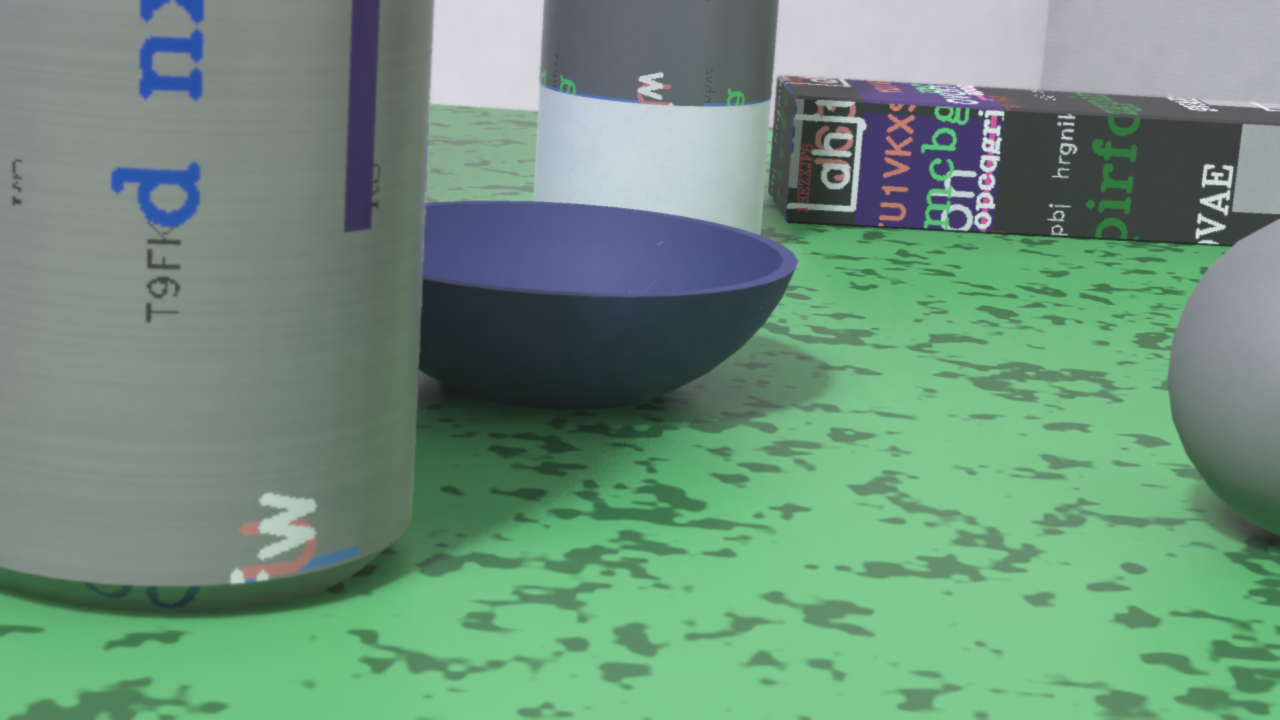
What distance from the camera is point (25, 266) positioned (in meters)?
0.33

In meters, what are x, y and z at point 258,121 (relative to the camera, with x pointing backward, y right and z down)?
(-0.322, -0.051, -0.032)

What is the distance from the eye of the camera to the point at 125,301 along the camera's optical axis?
32.4 cm

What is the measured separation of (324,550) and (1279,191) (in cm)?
40.9

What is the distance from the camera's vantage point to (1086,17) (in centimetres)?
450.9

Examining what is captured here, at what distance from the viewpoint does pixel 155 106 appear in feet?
1.04

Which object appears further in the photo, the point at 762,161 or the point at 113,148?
the point at 762,161

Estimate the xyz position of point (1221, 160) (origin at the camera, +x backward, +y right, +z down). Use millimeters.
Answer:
(-675, 162, -56)

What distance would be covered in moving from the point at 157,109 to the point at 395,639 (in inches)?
3.15

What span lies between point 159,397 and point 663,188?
287 mm

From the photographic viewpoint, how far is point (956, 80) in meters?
4.47

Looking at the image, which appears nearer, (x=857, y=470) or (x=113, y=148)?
(x=113, y=148)

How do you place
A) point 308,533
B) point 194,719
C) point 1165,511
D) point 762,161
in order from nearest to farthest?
point 194,719 → point 308,533 → point 1165,511 → point 762,161

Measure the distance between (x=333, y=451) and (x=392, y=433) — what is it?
0.046ft

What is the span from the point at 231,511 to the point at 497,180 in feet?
1.26

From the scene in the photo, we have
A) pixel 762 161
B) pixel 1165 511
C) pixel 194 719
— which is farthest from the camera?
pixel 762 161

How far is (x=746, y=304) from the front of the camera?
1.477 ft

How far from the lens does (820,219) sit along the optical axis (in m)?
0.67

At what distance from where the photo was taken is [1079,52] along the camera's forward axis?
4.53 meters

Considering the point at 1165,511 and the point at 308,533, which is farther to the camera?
the point at 1165,511

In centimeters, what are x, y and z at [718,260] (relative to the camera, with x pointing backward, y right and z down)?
(-50.3, 1.6, -2.1)

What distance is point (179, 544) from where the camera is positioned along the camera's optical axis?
33.3 centimetres

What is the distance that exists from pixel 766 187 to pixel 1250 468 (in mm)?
353
